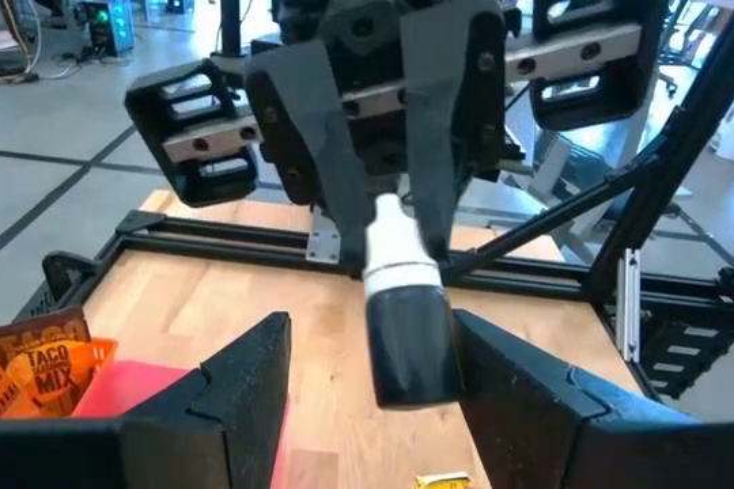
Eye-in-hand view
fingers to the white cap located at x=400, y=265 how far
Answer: 0.020 m
